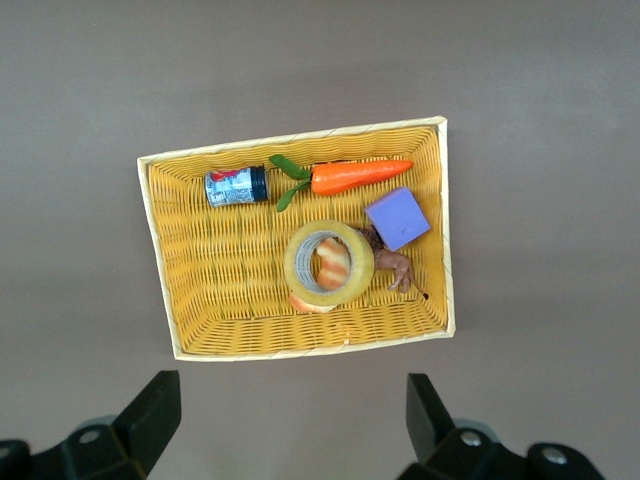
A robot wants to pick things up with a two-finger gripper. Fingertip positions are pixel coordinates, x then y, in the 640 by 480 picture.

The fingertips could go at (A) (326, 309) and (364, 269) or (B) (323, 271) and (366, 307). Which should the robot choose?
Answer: B

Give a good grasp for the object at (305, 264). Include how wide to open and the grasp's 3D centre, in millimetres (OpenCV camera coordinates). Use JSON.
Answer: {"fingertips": [[291, 303], [316, 257]], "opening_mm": 73, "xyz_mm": [-25, 52, 519]}

